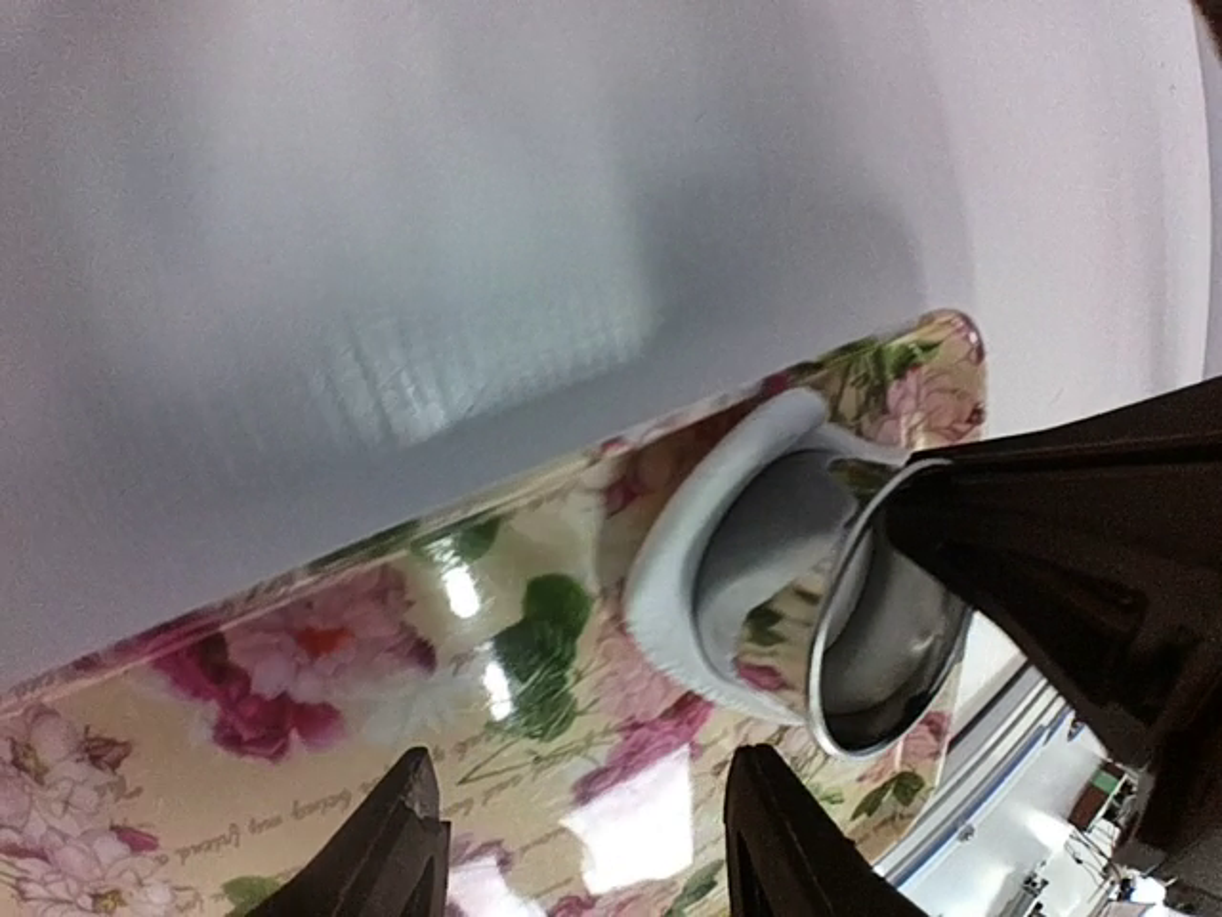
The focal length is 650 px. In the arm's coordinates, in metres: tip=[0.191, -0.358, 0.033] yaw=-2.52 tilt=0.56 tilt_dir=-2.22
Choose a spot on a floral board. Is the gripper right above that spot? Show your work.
Floral board: at (180, 765)
Going straight down, the gripper lands at: (522, 687)
Offset right in the image ≈ -0.066 m
Offset up in the image ≈ -0.001 m
Image right, in the arm's axes = (cos(yaw), sin(yaw)) = (cos(-2.52), sin(-2.52)) = (-0.813, -0.582)
Image up, in the arm's axes = (-sin(yaw), cos(yaw)) = (0.582, -0.813)
Move = offset right * image right + offset up * image up = -0.066 * (-0.813, -0.582) + (-0.001) * (0.582, -0.813) = (0.053, 0.039) m
Goal = tip + move = (0.191, -0.358) + (0.053, 0.039) = (0.244, -0.319) m
Length of the move = sqrt(0.053^2 + 0.039^2) = 0.066 m
Lined up (within 0.02 m)? 0.066 >= 0.02, so no
